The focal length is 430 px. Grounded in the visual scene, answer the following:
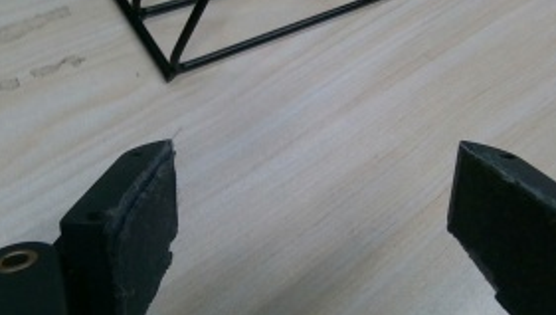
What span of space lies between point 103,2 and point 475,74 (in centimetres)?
16.5

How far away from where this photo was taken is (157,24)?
0.18 m

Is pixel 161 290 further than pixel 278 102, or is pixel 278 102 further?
pixel 278 102

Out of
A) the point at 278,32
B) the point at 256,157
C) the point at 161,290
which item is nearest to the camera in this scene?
the point at 161,290

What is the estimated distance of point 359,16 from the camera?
19.8 centimetres

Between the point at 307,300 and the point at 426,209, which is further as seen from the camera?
the point at 426,209

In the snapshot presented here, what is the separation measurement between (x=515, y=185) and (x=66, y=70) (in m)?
0.15

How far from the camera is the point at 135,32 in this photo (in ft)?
0.56

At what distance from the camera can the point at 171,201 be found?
9.3cm

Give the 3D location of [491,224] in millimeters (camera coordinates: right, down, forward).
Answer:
(43, 13, 86)

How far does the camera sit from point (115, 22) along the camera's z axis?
17.3 centimetres

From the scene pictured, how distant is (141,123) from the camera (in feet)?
0.50

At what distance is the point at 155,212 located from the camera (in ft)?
0.27

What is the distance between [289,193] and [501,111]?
0.10 metres

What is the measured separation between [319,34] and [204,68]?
0.179 feet

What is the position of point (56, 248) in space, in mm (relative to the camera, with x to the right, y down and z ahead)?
(-35, 14, 67)

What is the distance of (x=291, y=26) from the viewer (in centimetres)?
18.5

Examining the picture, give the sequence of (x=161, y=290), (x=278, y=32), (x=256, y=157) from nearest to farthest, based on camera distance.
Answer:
(x=161, y=290) → (x=256, y=157) → (x=278, y=32)

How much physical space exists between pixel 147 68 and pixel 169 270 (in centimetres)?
7.8

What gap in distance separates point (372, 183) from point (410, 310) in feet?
0.14

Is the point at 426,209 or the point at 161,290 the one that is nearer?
the point at 161,290

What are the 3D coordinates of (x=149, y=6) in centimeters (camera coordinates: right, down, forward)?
(-5.4, -6.3, 17.7)

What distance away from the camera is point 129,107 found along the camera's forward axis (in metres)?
0.15
